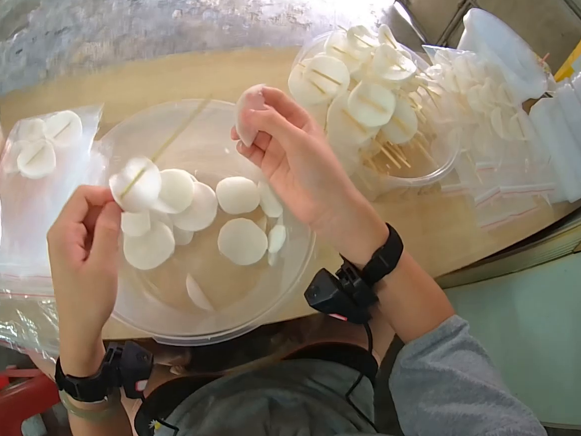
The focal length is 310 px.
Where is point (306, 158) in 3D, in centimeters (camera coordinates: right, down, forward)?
(1.3, -4.5, 23.1)

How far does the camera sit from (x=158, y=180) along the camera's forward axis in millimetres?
209

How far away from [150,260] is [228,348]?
70.5 cm

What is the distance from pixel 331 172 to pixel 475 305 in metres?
0.837

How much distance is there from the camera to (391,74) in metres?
0.311

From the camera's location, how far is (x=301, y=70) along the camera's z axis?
11.75 inches

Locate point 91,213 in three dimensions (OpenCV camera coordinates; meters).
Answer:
(-0.148, 0.000, 0.196)

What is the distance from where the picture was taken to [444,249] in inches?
16.39

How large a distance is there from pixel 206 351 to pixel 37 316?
0.662 meters

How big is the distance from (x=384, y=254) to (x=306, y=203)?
88 mm

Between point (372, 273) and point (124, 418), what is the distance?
31.2 cm

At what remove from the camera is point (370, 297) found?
0.873 ft

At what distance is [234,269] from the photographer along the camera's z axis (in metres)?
0.348

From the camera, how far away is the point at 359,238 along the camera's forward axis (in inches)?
10.27

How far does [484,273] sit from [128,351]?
2.888 ft

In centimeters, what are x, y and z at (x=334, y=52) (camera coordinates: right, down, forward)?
(5.6, -19.1, 31.9)

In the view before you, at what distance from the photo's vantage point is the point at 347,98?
300 millimetres

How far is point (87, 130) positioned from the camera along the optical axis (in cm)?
32.6
